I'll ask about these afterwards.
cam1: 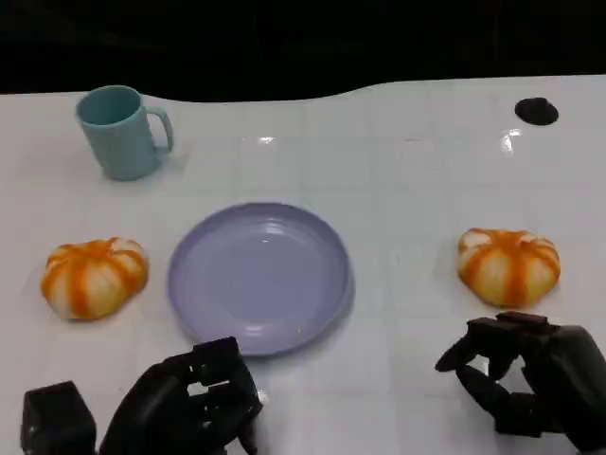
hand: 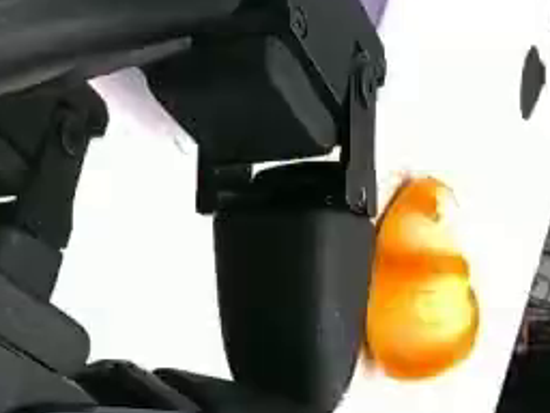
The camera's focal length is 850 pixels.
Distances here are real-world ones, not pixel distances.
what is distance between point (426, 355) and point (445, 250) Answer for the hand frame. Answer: 0.054 metres
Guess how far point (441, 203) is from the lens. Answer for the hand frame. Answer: 0.441 metres
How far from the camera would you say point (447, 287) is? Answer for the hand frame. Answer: 0.417 metres
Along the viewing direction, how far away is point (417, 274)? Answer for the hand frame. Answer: 0.411 metres
